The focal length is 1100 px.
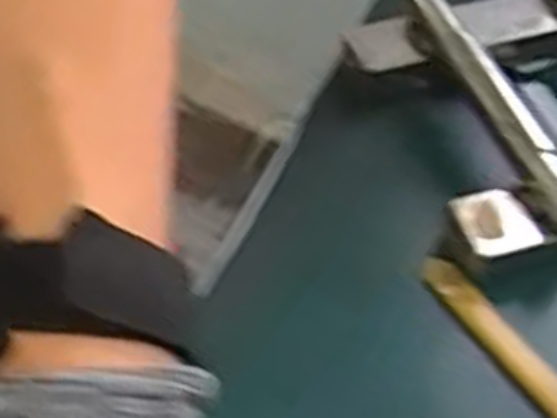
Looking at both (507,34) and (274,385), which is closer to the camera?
(274,385)

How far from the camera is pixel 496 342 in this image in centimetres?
52.4

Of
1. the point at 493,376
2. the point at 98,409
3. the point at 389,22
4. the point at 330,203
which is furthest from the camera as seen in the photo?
the point at 389,22

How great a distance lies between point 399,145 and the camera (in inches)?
24.05

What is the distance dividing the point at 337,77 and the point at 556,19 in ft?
0.461

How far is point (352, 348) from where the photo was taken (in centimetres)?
52.7

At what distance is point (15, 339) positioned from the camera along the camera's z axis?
23.7 cm

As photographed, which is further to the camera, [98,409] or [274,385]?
[274,385]

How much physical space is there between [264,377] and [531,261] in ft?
0.477

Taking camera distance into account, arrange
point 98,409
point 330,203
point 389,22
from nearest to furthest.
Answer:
point 98,409
point 330,203
point 389,22

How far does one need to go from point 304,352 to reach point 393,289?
0.182ft

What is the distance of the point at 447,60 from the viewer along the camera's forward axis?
2.018 feet

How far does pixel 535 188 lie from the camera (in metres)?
0.554

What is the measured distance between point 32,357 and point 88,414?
0.056ft

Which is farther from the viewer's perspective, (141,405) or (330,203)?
(330,203)

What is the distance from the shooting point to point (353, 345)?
52.8 centimetres

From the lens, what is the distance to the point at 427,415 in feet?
1.663

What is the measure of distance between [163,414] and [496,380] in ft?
0.978

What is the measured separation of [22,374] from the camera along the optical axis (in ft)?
0.767

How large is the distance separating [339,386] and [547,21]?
0.275m

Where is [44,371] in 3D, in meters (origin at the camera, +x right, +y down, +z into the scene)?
(-0.049, 0.034, 0.234)

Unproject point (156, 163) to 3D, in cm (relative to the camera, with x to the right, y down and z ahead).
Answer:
(-2.9, -1.1, 26.4)

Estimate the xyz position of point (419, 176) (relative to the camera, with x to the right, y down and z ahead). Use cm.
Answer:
(7.7, -1.8, 59.8)
